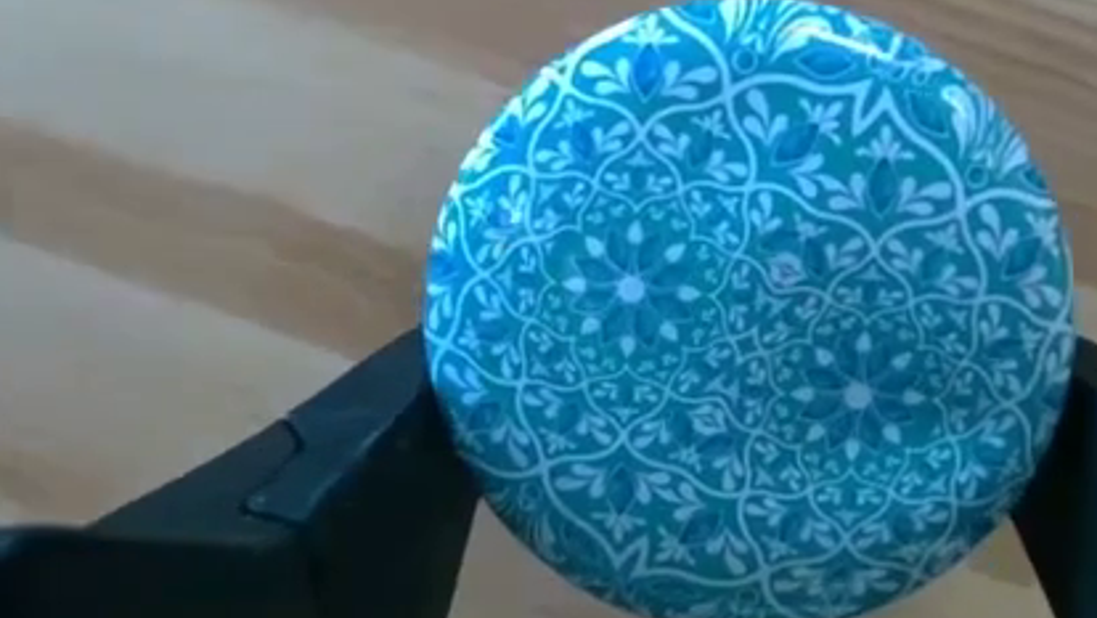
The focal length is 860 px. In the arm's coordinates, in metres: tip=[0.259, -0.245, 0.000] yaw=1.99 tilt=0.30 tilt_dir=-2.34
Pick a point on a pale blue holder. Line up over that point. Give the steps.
Pale blue holder: at (751, 319)
Spot straight below the gripper: (748, 337)
Offset right in the image ≈ 0.000 m
Offset up in the image ≈ 0.010 m
Image right, in the arm's axes = (cos(yaw), sin(yaw)) = (cos(1.99), sin(1.99)) = (-0.407, 0.913)
Image up, in the arm's axes = (-sin(yaw), cos(yaw)) = (-0.913, -0.407)
Move = offset right × image right + offset up × image up = 0.000 × (-0.407, 0.913) + 0.010 × (-0.913, -0.407) = (-0.009, -0.004) m
Target = tip + move = (0.259, -0.245) + (-0.009, -0.004) = (0.250, -0.249) m
Length of the move = √((-0.009)² + (-0.004)²) = 0.010 m
Lined up already (within 0.02 m)? 0.010 < 0.02, so yes
